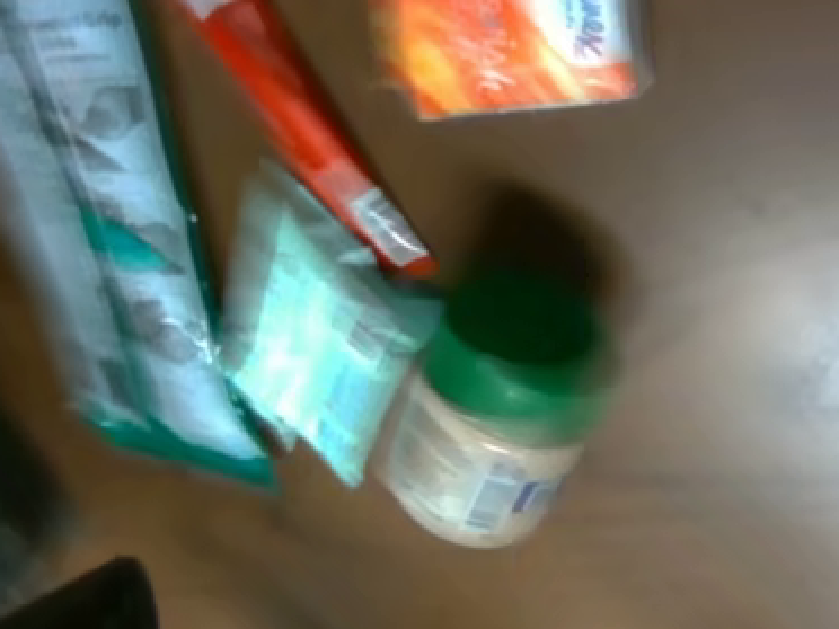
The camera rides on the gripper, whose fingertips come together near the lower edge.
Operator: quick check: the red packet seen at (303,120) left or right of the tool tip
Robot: left
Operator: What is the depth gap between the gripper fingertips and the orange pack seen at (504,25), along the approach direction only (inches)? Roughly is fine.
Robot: 6in
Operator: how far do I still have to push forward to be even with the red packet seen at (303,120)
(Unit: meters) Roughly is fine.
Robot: 0.21m
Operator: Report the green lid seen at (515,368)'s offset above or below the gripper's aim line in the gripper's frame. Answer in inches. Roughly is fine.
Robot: 1in down
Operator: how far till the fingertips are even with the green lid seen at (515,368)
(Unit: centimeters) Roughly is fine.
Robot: 13cm
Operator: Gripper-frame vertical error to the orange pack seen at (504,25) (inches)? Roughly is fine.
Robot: 3in up
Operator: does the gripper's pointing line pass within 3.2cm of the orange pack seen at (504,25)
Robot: no
